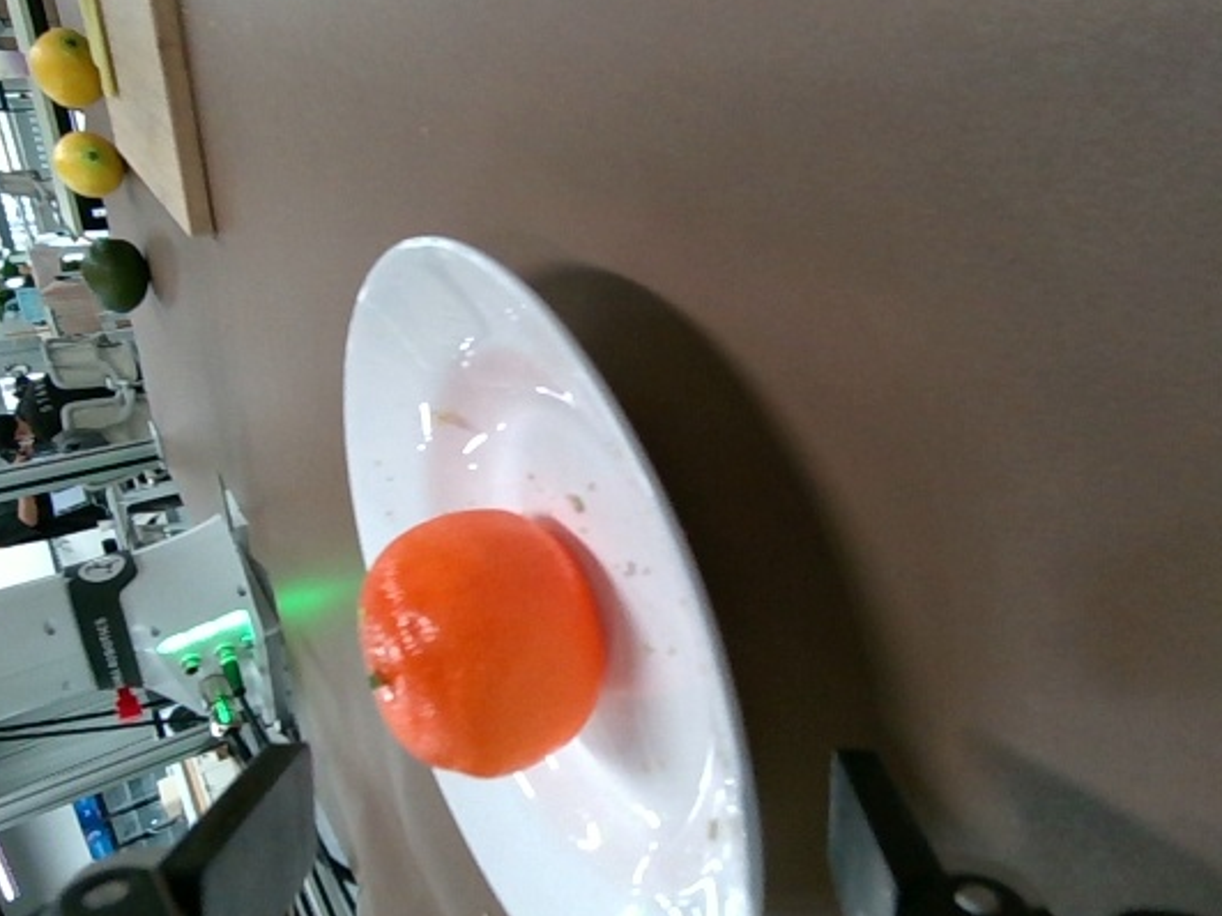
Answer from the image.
1. If you slide a sheet of paper down over the printed photo from its top edge, which of the orange at [482, 631] or the small round fruit at [63, 67] gets hidden first?
1: the small round fruit
2: the orange
1
2. Scrolling through this picture from its lower end, which of the orange at [482, 631] or the small round fruit at [63, 67] do you come across first?
1: the orange
2: the small round fruit
1
3. Which way, left or right in the image, would the small round fruit at [63, 67] be shoved if the orange at [482, 631] were pushed straight into it?
1: left
2: right
1
4. Would denying that the small round fruit at [63, 67] is to the left of the orange at [482, 631] be a mistake?
1: yes
2: no
1
